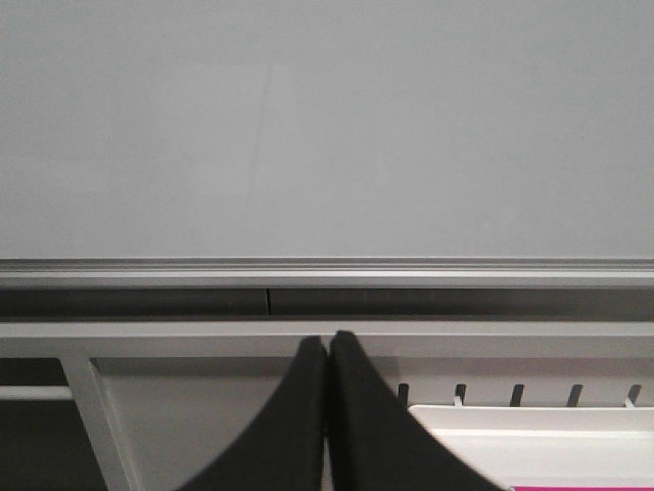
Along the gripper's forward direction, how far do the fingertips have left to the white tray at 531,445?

~17.6 cm.

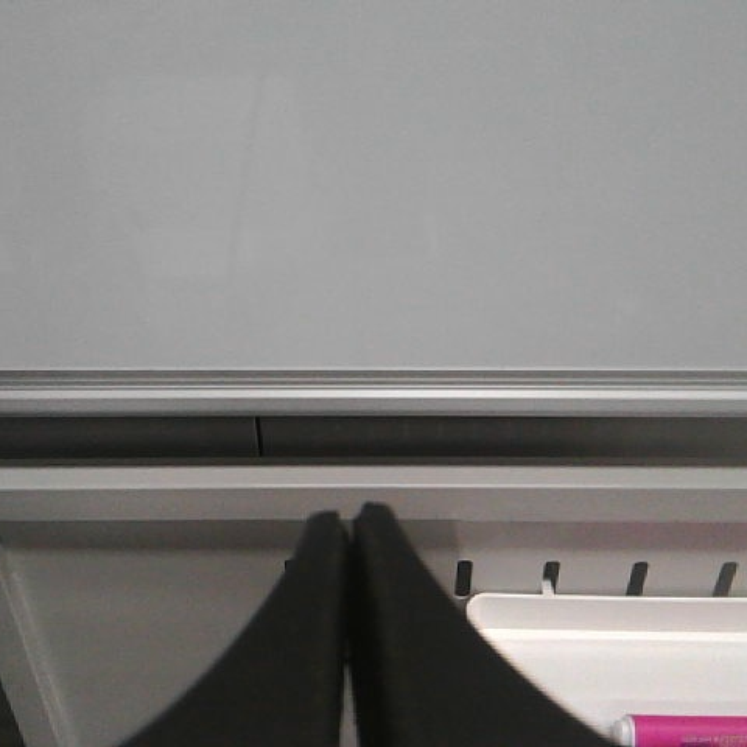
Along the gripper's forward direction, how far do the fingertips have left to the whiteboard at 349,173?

~16.7 cm.

